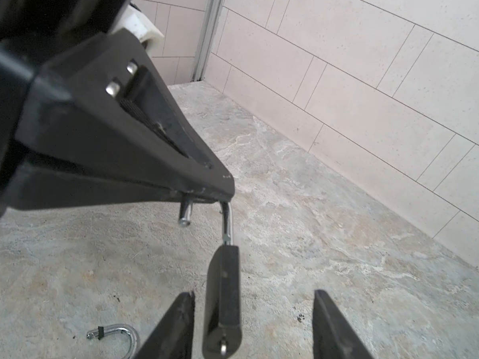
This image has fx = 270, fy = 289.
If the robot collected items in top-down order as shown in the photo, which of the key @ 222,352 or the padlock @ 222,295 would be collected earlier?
the padlock
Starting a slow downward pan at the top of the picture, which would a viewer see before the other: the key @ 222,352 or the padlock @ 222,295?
the padlock
